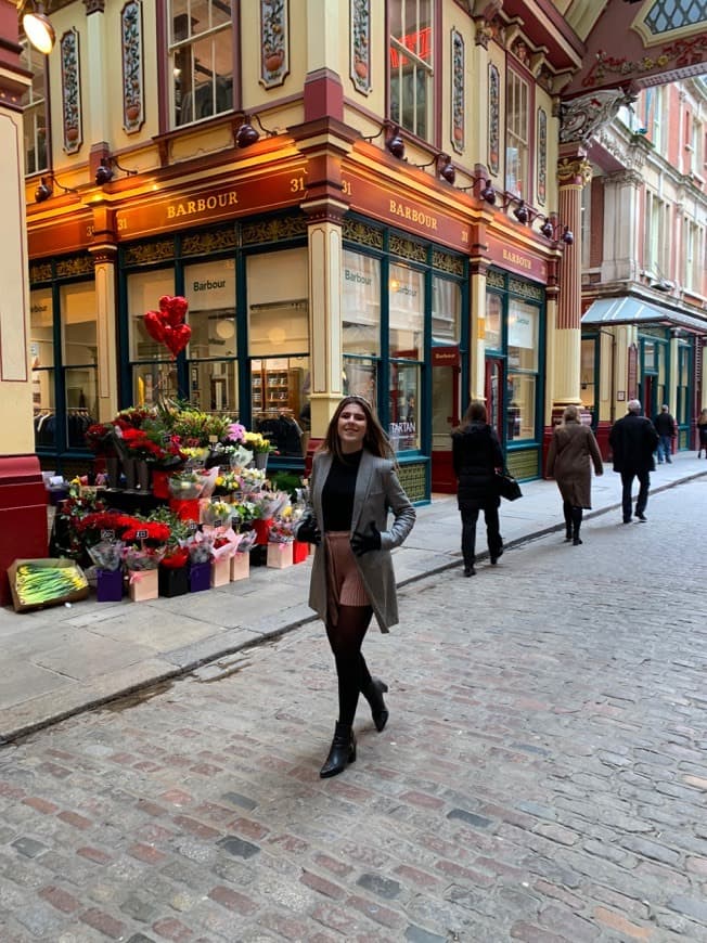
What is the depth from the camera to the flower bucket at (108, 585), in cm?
687.9
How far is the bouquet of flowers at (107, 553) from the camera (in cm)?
683.6
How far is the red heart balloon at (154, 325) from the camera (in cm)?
770.7
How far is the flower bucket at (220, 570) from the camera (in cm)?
750.8
